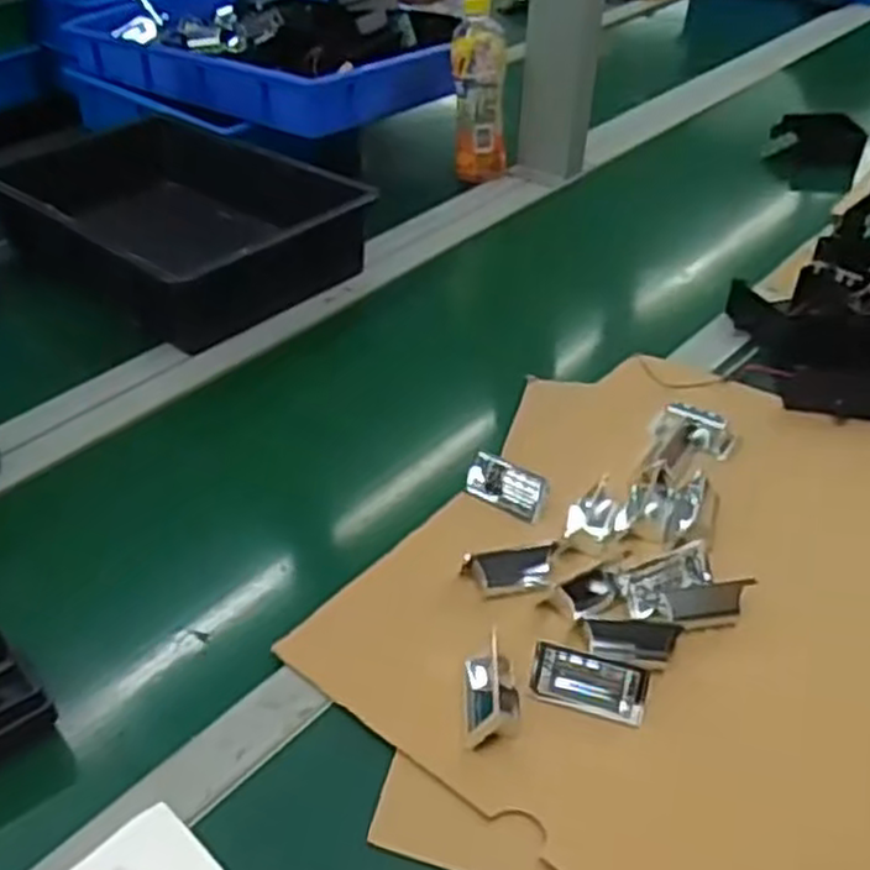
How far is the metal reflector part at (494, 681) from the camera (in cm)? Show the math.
Edge pixels: (493, 629), (493, 739)
True size ≈ 6.4 cm
Apparent size = 739 − 629 = 110 px
Focal length ≈ 910 px
Depth = focal length × true size ÷ apparent size = 910 × 6.4 ÷ 110 = 52.9 cm
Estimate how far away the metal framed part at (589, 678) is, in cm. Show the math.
Edge pixels: (531, 668), (646, 699)
True size ≈ 6.9 cm
Apparent size = √((646 − 531)² + (699 − 668)²) = 119 px
Depth = focal length × true size ÷ apparent size = 910 × 6.9 ÷ 119 = 52.8 cm
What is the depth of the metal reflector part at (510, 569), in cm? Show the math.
Edge pixels: (462, 566), (558, 551)
True size ≈ 6.5 cm
Apparent size = √((558 − 462)² + (566 − 551)²) = 97 px
Depth = focal length × true size ÷ apparent size = 910 × 6.5 ÷ 97 = 61.0 cm
